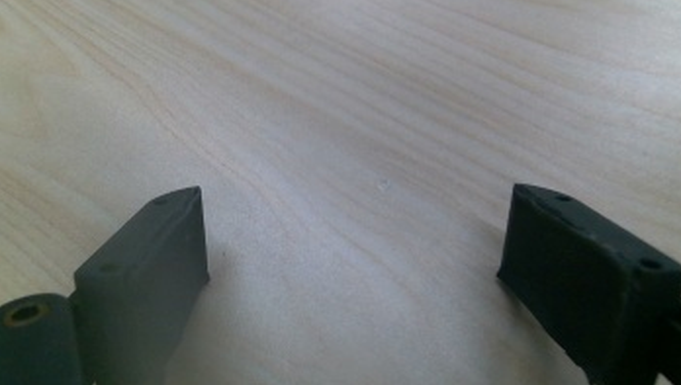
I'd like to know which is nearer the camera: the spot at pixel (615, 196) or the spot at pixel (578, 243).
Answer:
spot at pixel (578, 243)
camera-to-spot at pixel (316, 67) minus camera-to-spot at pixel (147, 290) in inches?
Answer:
2.9
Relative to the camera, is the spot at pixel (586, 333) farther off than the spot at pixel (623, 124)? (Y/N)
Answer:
N
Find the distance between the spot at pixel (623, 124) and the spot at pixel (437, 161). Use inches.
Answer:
2.3
